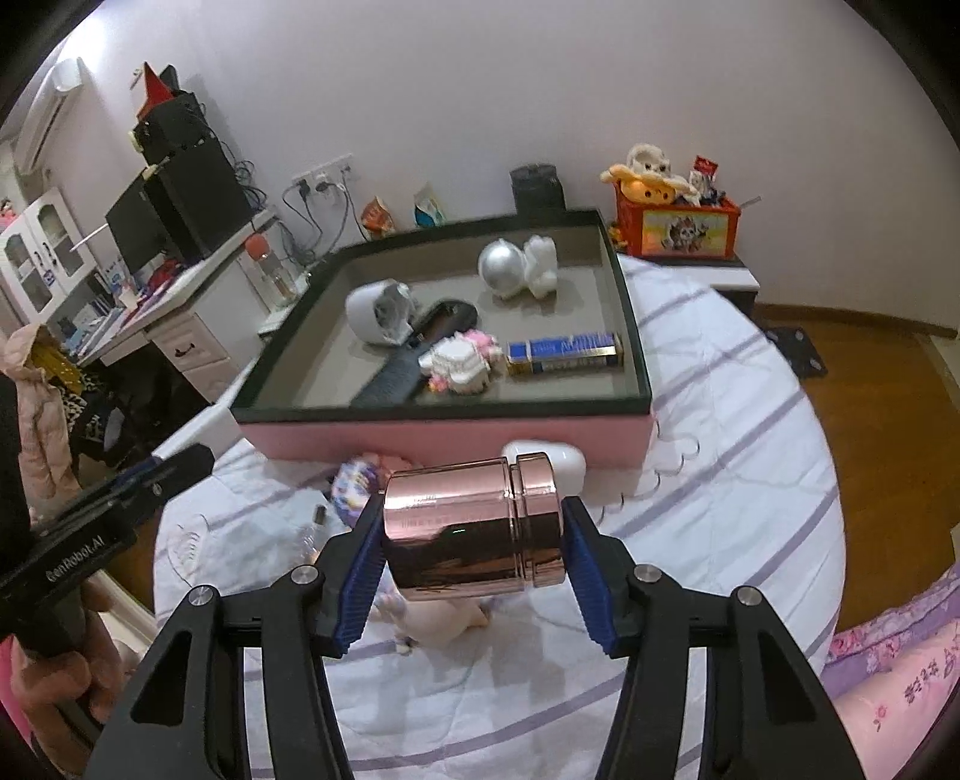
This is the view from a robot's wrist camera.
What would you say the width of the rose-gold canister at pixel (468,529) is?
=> 5.1 centimeters.
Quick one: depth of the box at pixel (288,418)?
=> 21.6 centimeters.
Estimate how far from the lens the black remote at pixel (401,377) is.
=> 26.3 centimeters.
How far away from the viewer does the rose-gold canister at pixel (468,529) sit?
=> 9.8 centimeters.
